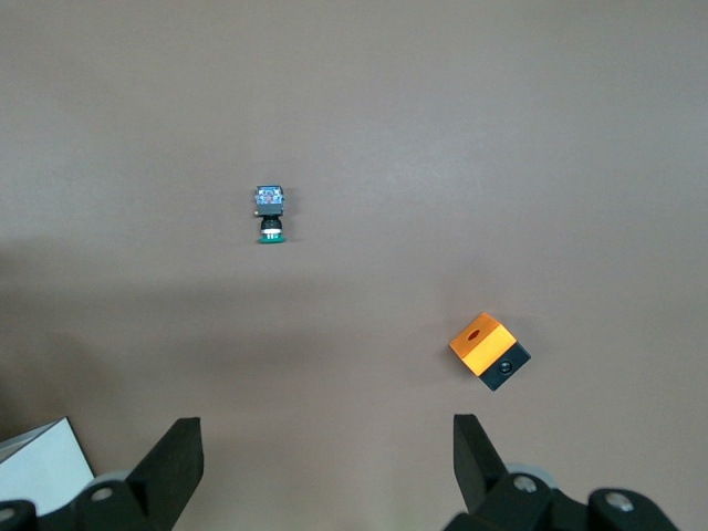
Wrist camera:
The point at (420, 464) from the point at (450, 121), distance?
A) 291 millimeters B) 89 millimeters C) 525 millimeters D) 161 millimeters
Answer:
C
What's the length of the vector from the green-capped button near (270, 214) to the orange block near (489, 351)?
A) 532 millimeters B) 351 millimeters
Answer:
B
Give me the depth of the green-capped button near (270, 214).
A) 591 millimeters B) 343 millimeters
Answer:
A
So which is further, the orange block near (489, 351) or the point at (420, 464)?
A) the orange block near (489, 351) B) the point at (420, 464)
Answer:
B
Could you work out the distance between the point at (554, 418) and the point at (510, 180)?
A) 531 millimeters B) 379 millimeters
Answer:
B
